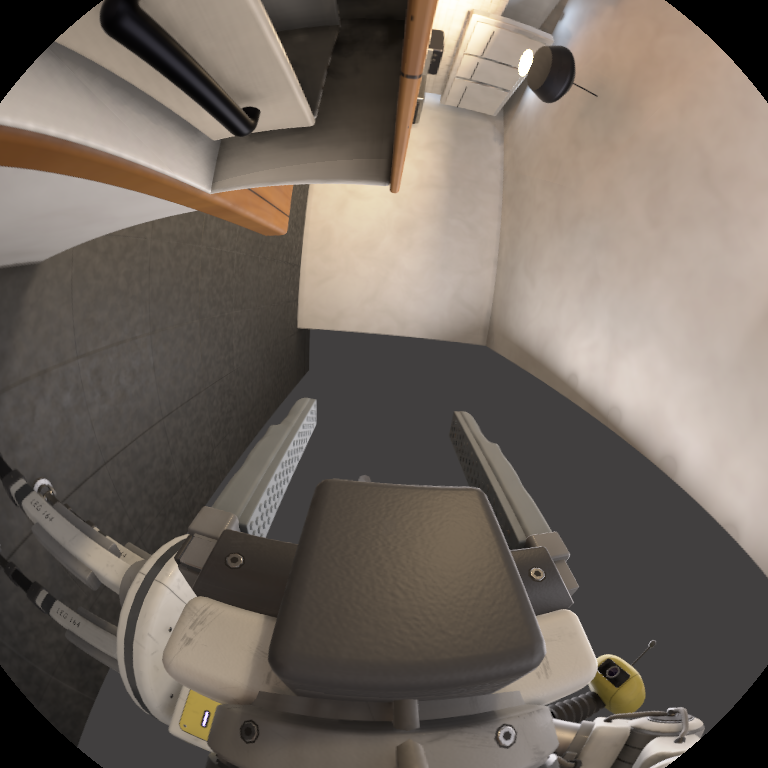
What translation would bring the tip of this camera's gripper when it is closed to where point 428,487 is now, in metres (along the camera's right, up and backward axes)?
(0.008, 0.002, 0.119)

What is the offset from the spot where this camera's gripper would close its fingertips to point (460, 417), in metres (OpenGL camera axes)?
(0.043, 0.001, 0.010)

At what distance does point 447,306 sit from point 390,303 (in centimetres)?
75.5

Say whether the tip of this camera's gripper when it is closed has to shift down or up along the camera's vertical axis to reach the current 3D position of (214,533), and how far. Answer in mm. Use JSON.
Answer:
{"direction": "down", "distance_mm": 20}

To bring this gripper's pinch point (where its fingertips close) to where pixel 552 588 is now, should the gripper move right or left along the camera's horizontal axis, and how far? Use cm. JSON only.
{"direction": "right", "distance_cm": 3.7}

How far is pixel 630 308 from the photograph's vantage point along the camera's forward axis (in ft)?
4.126

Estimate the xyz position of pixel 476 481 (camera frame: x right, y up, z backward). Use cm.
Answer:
(4.0, -4.2, -11.6)

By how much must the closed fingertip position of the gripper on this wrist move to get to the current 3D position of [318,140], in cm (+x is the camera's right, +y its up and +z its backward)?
(-5.6, 22.7, -1.0)

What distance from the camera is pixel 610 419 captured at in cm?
142.3

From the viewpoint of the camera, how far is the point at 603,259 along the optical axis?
4.801ft

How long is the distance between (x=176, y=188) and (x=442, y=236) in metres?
3.737

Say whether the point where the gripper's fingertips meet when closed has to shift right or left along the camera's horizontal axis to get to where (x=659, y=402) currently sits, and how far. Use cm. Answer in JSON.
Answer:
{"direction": "right", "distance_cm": 147.2}

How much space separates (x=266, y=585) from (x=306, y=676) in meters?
0.033

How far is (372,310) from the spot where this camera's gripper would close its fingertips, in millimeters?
3619

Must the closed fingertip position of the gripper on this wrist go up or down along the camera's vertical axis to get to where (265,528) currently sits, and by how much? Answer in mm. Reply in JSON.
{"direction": "down", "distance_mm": 29}

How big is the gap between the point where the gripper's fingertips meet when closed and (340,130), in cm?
23.8

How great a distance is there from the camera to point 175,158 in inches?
4.96

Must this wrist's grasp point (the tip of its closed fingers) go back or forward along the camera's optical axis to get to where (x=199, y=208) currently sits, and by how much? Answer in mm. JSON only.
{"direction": "forward", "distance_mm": 61}

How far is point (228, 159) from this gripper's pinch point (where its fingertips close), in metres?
0.266

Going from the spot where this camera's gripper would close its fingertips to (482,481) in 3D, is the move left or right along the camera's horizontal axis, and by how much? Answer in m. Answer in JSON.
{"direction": "right", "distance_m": 0.040}
